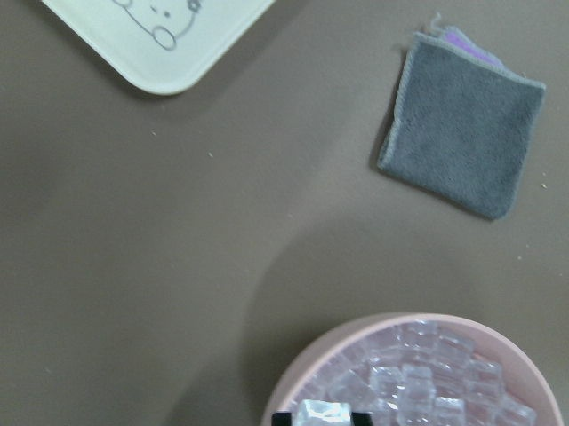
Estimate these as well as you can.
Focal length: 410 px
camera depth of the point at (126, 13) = 29.1 cm.
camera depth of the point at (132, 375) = 29.5 cm.
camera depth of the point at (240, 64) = 31.0 cm.
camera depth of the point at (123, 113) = 29.3 cm.
